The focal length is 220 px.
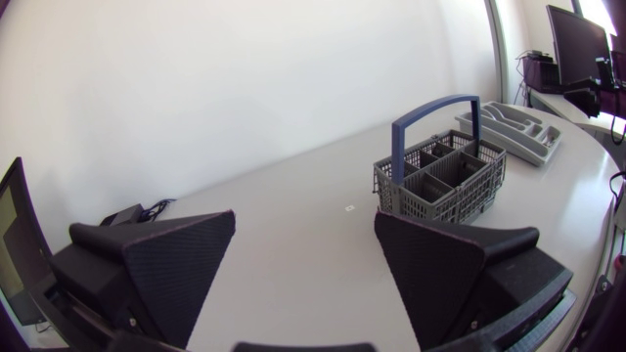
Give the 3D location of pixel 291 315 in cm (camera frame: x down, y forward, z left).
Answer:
(23.0, 26.9, 1.8)

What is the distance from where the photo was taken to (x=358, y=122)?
0.832m

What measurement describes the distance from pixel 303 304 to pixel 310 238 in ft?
0.482

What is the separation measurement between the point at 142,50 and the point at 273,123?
0.555m

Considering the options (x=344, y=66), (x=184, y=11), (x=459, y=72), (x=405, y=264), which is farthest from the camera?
(x=459, y=72)

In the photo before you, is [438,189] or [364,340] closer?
[364,340]

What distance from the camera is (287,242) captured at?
423 mm

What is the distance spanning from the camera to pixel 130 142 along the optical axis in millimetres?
631

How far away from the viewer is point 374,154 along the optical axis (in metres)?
0.645

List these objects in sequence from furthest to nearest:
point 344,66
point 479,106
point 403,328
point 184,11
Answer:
point 344,66, point 184,11, point 479,106, point 403,328

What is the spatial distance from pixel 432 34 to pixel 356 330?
3.627ft

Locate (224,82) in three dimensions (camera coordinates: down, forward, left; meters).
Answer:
(-0.252, 0.664, 0.260)

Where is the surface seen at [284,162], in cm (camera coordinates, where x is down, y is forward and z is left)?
(1.2, 77.7, 6.9)

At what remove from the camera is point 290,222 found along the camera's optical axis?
0.476m

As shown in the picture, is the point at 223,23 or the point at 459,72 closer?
the point at 223,23

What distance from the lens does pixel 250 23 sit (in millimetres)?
616

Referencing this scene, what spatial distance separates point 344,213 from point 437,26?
0.972 metres

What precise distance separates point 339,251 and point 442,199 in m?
0.200

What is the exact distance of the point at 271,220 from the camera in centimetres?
50.0

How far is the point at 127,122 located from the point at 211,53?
1.303ft

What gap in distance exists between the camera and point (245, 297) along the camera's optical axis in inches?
12.38

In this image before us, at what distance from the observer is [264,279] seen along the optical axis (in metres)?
0.346

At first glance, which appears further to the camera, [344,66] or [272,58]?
[344,66]
